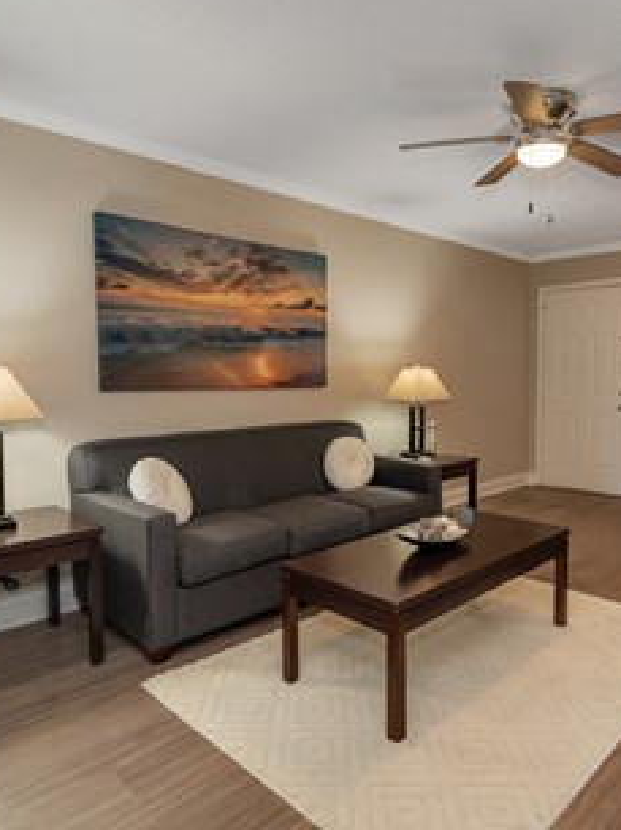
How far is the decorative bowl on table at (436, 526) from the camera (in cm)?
260.0
